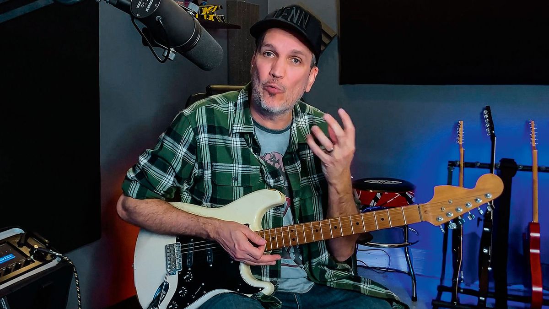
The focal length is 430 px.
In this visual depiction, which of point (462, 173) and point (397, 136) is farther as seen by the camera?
point (397, 136)

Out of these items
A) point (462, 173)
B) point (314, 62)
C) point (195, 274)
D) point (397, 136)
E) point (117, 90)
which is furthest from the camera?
point (397, 136)

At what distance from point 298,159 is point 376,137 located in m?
1.70

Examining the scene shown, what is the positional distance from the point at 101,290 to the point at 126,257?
0.69 ft

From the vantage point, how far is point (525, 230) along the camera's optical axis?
8.89 feet

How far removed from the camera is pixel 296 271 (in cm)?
140

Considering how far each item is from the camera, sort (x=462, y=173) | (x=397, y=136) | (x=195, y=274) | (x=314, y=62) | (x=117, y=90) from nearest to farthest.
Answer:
1. (x=195, y=274)
2. (x=314, y=62)
3. (x=117, y=90)
4. (x=462, y=173)
5. (x=397, y=136)

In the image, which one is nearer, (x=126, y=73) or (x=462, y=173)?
(x=126, y=73)

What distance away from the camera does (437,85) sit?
289cm

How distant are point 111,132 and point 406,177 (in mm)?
1973

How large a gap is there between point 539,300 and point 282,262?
160 centimetres

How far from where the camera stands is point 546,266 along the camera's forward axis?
2660mm

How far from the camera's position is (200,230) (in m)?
1.33

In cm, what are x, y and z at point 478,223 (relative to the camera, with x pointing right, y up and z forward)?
(122, -41, 256)

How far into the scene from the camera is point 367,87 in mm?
3098

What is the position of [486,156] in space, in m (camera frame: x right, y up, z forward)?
(1.36, -0.01, 2.76)

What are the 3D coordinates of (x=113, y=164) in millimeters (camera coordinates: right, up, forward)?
(-785, -49, 2090)

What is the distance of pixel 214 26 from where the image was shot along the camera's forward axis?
2.48m

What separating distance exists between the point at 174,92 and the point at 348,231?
1558 millimetres

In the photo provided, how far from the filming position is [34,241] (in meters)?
1.03

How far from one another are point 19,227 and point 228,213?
57cm

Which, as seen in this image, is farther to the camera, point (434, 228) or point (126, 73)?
point (434, 228)

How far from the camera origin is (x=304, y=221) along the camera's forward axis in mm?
1479
